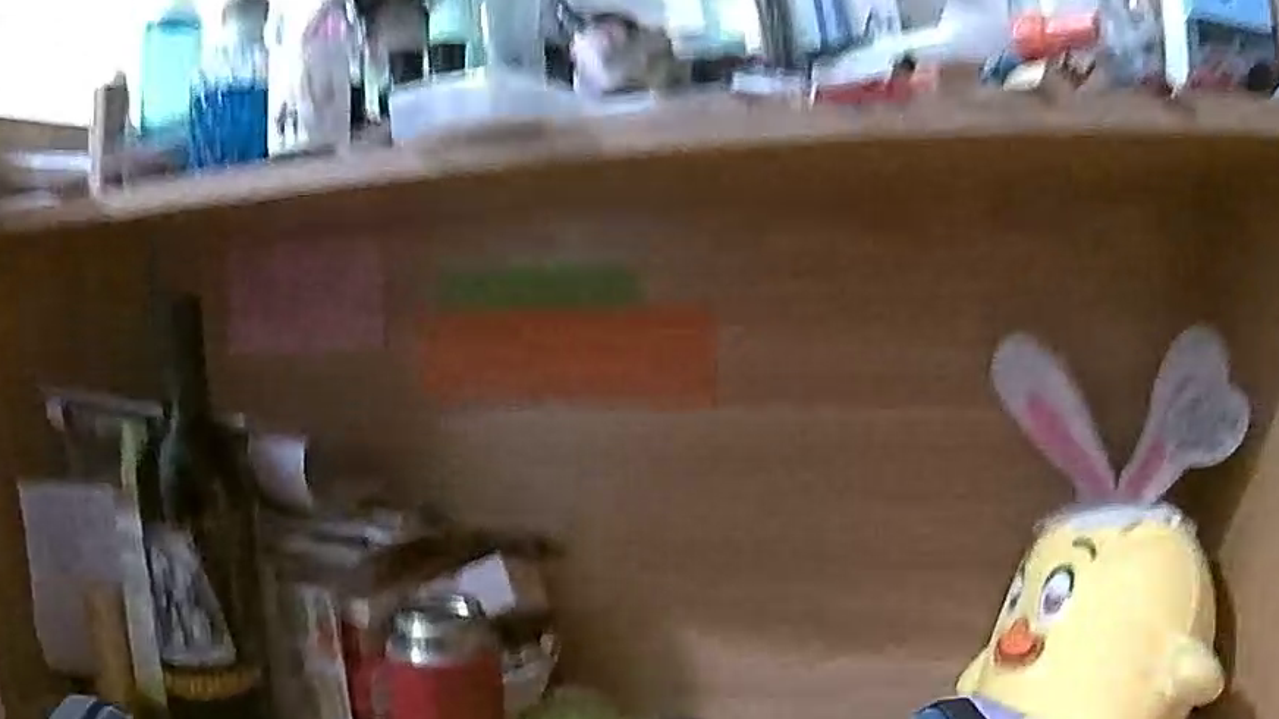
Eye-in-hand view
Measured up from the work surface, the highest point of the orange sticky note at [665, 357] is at 27 centimetres.
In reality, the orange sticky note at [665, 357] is 6 centimetres wide.
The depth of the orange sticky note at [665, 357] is 58 centimetres.
